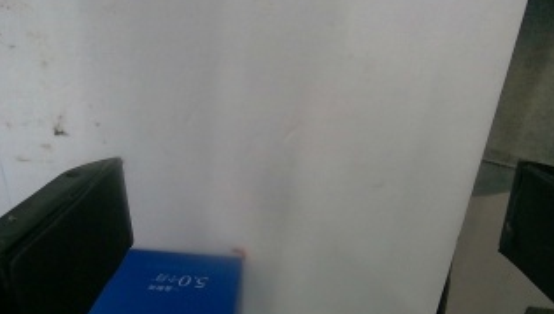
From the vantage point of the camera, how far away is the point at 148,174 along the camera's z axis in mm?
238

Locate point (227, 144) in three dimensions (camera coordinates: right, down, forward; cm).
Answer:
(-3.0, -0.7, 23.0)

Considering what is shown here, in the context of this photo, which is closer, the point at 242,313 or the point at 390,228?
the point at 390,228

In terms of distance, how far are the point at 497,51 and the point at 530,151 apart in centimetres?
15.2

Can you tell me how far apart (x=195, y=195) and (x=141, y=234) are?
48 mm

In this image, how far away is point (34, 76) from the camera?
0.711ft

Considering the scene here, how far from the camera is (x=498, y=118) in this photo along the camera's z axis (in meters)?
0.313

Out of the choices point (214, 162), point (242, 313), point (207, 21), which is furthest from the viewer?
point (242, 313)

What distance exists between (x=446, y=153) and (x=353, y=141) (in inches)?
2.27

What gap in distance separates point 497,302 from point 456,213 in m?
1.020

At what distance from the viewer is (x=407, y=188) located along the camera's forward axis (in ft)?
0.784

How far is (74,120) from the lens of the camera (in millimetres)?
226

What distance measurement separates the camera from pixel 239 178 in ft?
0.780

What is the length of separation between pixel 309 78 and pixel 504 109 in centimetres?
19.5

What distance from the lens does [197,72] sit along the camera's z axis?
0.705ft

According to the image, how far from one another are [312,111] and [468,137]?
0.095 metres

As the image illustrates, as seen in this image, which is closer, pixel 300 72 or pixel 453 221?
pixel 300 72

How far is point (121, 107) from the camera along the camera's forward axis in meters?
0.223

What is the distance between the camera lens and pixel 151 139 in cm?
22.9

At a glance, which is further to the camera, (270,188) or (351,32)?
(270,188)

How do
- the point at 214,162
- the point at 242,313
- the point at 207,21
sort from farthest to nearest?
the point at 242,313
the point at 214,162
the point at 207,21

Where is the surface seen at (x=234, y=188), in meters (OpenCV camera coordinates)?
(-0.027, 0.020, 0.240)

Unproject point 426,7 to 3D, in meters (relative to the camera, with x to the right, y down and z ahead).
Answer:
(0.079, -0.079, 0.201)
